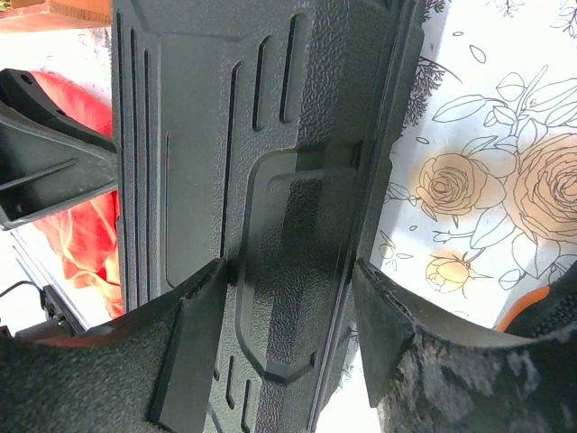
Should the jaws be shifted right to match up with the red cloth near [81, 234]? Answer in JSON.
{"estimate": false}
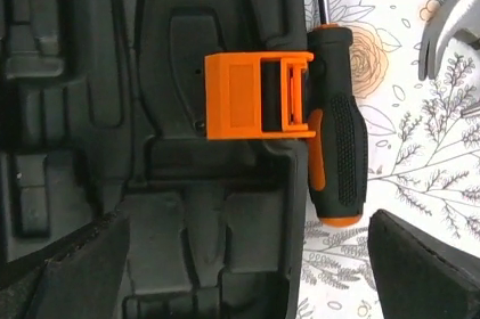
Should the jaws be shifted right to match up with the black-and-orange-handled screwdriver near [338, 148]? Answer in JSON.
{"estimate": true}
